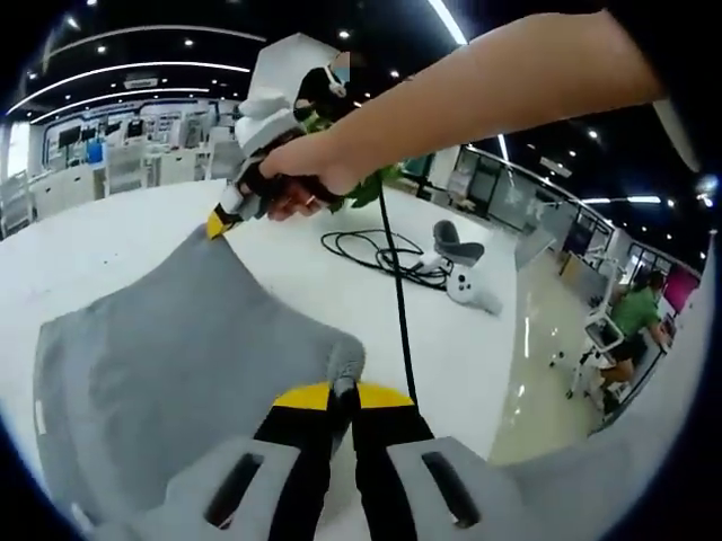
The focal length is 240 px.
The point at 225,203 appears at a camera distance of 23.9cm.
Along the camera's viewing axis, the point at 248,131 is 21.1cm out.
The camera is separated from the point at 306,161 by 21.0cm.
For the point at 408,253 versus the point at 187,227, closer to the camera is the point at 187,227.
